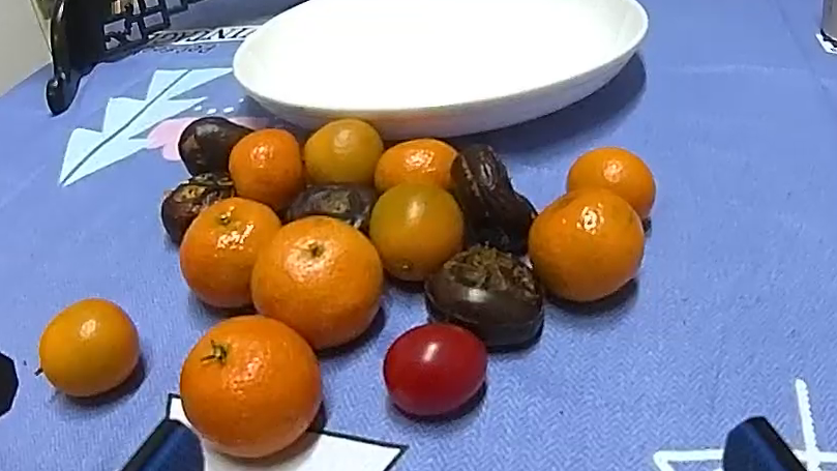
If the robot kept only the right half of the image, would the orange seen at <251, 388> still be visible?
no
Sliding the red cherry tomato seen at <436, 365> straight sideways in the image until it meets the orange seen at <251, 388>, which direction would it travel: left or right?
left
